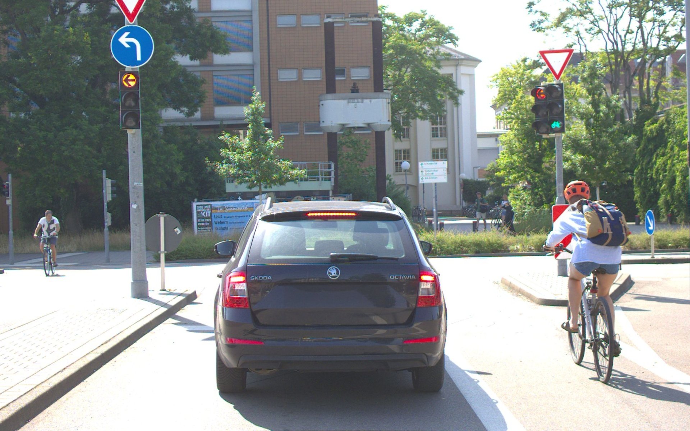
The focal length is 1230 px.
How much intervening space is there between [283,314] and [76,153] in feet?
154

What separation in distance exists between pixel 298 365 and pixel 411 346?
0.78 meters

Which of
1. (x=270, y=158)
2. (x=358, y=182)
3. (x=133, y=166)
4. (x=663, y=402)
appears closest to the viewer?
(x=663, y=402)

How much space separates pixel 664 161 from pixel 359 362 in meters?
58.8

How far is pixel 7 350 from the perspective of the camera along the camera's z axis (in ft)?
37.2

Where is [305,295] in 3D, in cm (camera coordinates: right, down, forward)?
(-25, 55, 816)

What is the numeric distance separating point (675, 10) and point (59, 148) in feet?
112

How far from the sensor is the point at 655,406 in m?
8.96

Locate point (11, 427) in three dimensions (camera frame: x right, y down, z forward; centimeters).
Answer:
(-205, 133, 763)

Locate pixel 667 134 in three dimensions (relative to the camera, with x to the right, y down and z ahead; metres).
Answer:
(17.09, -4.00, 64.76)

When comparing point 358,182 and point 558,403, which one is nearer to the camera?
point 558,403

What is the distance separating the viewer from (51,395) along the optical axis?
875cm

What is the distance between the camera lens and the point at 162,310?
600 inches

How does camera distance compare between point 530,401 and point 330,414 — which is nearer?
point 330,414

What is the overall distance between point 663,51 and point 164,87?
31496 millimetres

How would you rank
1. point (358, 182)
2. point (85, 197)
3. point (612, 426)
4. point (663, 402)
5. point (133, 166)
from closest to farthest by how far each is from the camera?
point (612, 426), point (663, 402), point (133, 166), point (85, 197), point (358, 182)

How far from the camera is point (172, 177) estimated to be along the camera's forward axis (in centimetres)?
5807

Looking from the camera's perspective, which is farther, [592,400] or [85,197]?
[85,197]

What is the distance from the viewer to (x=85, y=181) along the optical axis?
60551mm

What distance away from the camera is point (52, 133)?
53993 millimetres

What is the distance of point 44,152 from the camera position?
54330 mm

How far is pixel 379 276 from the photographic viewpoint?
335 inches

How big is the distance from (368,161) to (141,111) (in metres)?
17.9
